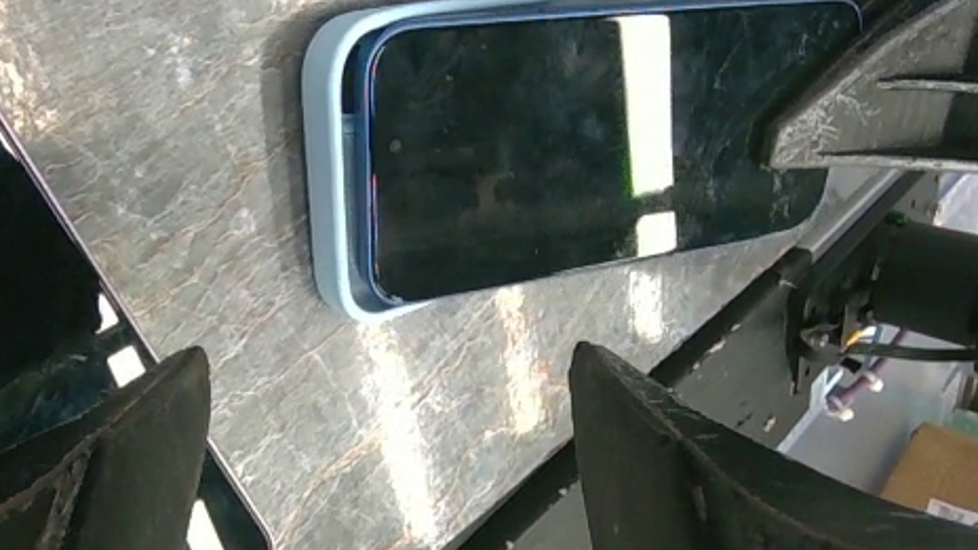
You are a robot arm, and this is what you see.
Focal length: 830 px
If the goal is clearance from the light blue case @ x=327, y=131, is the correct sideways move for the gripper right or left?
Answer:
right
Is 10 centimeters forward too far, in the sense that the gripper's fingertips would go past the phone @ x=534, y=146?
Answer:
Yes
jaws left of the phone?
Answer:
Yes
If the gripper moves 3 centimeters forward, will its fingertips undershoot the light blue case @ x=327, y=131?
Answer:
Yes
